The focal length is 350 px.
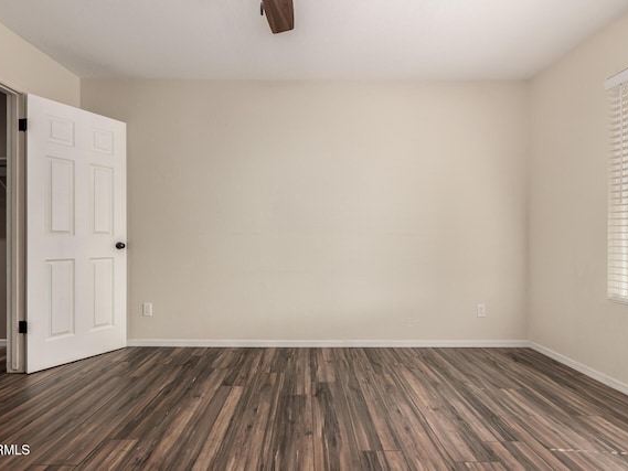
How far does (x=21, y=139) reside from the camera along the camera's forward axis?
280 centimetres

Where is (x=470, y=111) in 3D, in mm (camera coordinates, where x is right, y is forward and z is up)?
(1576, 3597, 1246)

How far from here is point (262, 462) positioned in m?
1.68

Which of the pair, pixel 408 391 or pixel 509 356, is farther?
pixel 509 356

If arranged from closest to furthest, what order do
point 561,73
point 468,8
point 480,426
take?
point 480,426 < point 468,8 < point 561,73

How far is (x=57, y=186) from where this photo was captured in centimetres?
294

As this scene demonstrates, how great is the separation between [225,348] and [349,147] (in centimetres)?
236

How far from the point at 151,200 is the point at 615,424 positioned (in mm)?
3940

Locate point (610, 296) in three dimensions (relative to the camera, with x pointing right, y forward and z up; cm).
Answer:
(220, 268, -45)

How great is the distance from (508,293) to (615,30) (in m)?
2.31

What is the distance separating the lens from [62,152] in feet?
9.72

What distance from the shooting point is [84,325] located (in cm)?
311

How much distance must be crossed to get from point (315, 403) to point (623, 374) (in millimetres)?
2188

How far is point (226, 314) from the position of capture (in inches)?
139

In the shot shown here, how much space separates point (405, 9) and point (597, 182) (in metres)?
1.98

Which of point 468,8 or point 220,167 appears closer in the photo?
point 468,8

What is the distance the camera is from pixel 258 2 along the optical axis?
2.41m

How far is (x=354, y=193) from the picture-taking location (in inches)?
140

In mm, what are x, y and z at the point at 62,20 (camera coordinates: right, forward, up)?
(-1871, 2569, 1599)

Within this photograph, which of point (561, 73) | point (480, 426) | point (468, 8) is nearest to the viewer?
point (480, 426)

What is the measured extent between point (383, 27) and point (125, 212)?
285 centimetres

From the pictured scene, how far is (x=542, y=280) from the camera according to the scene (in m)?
3.42
